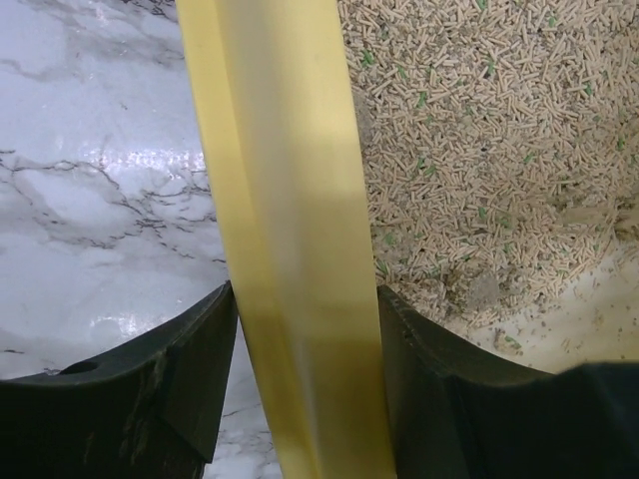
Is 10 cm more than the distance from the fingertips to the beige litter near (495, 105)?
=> Nope.
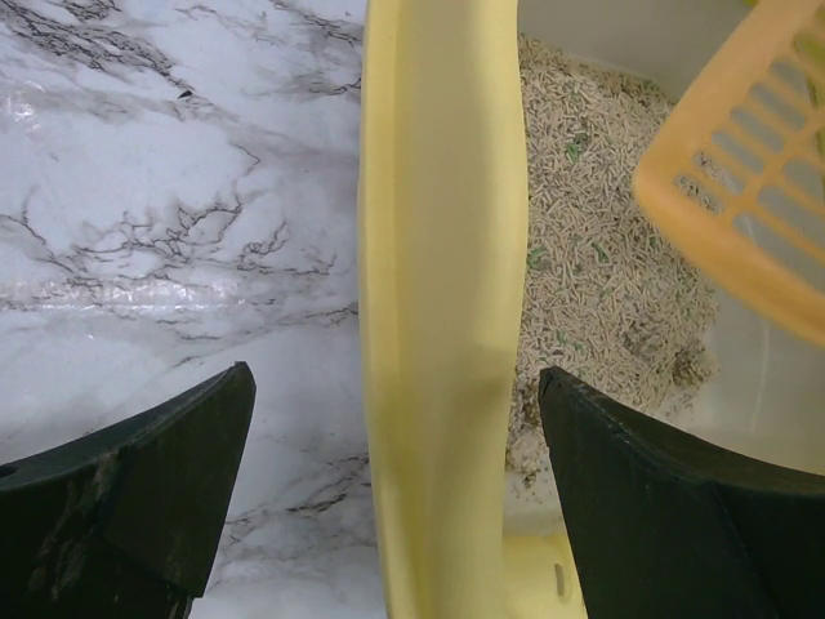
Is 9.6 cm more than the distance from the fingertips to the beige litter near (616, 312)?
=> Nope.
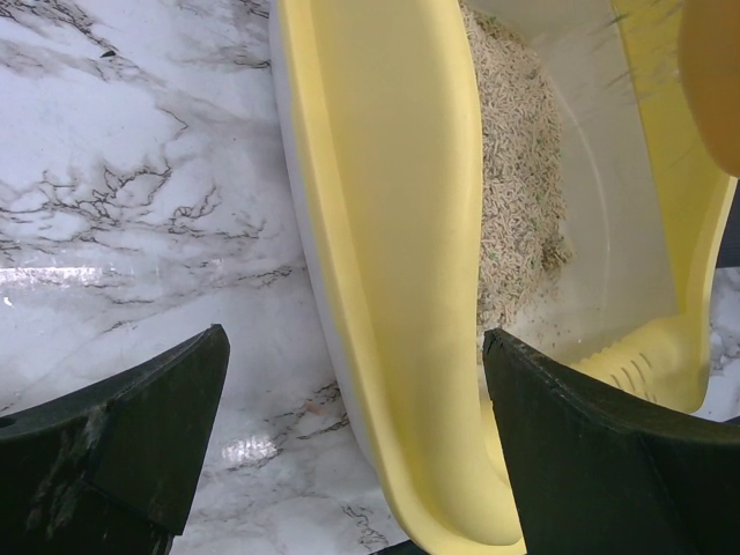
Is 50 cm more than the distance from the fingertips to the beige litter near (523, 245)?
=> Yep.
